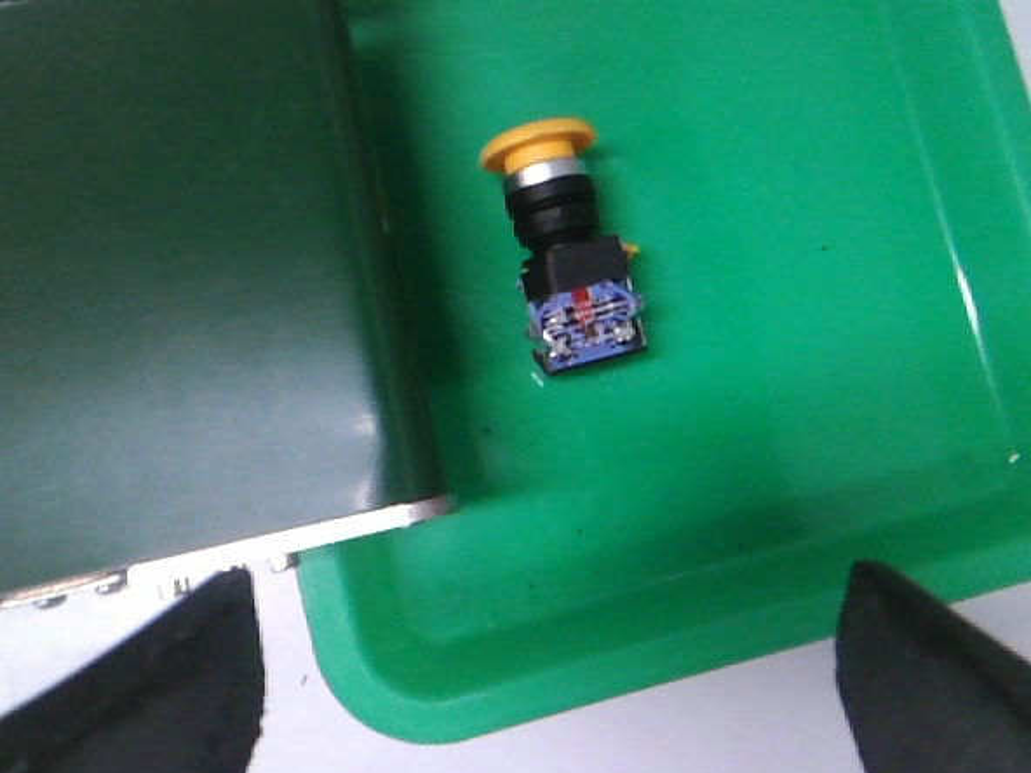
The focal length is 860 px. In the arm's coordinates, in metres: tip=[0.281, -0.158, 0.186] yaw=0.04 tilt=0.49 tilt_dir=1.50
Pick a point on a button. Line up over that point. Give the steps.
Button: at (566, 235)
Where the gripper would land: (540, 560)
Error right in the image ≈ 0.010 m
Error up in the image ≈ 0.101 m
Image right, in the arm's axes = (cos(yaw), sin(yaw)) = (cos(0.04), sin(0.04)) = (0.999, 0.040)
Image up, in the arm's axes = (-sin(yaw), cos(yaw)) = (-0.040, 0.999)
Move = error right × image right + error up × image up = 0.010 × (0.999, 0.040) + 0.101 × (-0.040, 0.999) = (0.006, 0.101) m
Target = tip + move = (0.281, -0.158) + (0.006, 0.101) = (0.287, -0.057) m
Length of the move = √(0.006² + 0.101²) = 0.101 m
Lined up already (within 0.02 m)? 0.101 ≥ 0.02, so no
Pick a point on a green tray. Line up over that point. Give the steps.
Green tray: at (819, 349)
Where the gripper would land: (540, 560)
Error right in the image ≈ 0.098 m
Error up in the image ≈ 0.069 m
Image right, in the arm's axes = (cos(yaw), sin(yaw)) = (cos(0.04), sin(0.04)) = (0.999, 0.040)
Image up, in the arm's axes = (-sin(yaw), cos(yaw)) = (-0.040, 0.999)
Move = error right × image right + error up × image up = 0.098 × (0.999, 0.040) + 0.069 × (-0.040, 0.999) = (0.095, 0.073) m
Target = tip + move = (0.281, -0.158) + (0.095, 0.073) = (0.376, -0.085) m
Length of the move = √(0.095² + 0.073²) = 0.120 m
Lined up already (within 0.02 m)? 0.120 ≥ 0.02, so no
